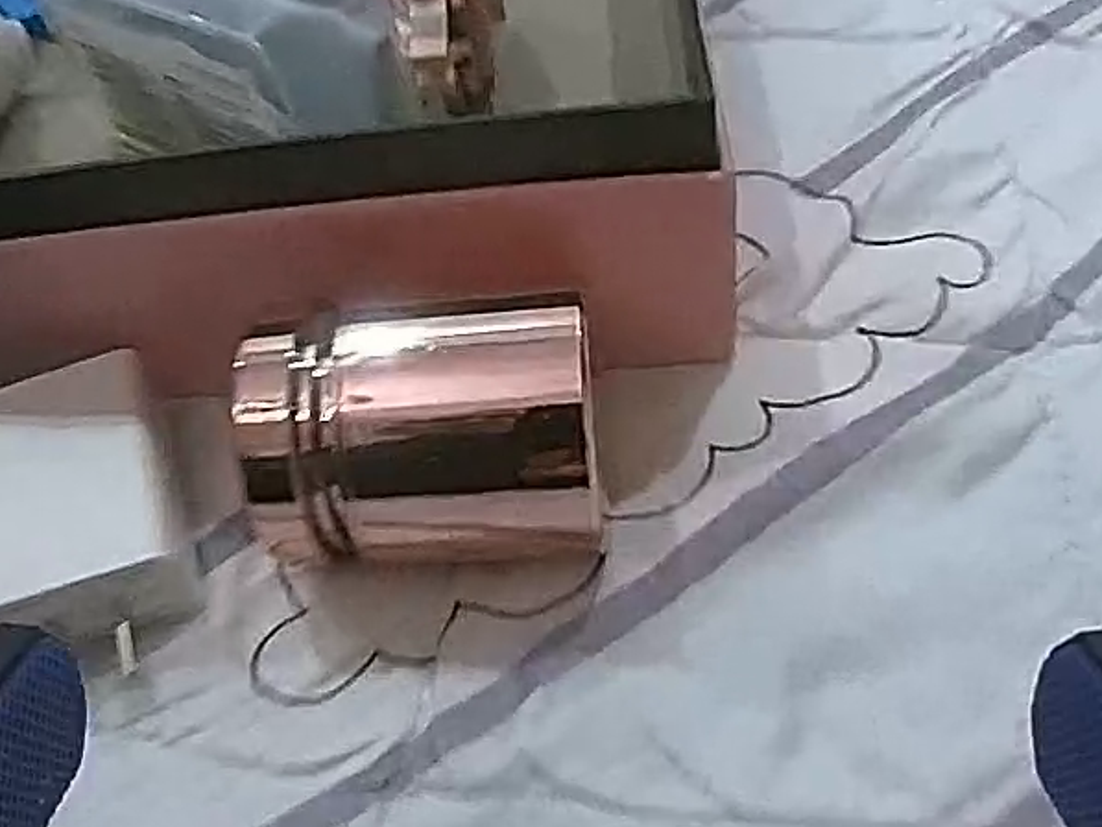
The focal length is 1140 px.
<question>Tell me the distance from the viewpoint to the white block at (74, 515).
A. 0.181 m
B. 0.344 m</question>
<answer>A.</answer>
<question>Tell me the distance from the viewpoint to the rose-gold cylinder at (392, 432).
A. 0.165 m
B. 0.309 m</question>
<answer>A.</answer>
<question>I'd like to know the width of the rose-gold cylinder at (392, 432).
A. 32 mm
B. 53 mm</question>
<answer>B.</answer>
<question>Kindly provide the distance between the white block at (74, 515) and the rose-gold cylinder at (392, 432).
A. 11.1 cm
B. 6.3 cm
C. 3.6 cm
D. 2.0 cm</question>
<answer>B.</answer>
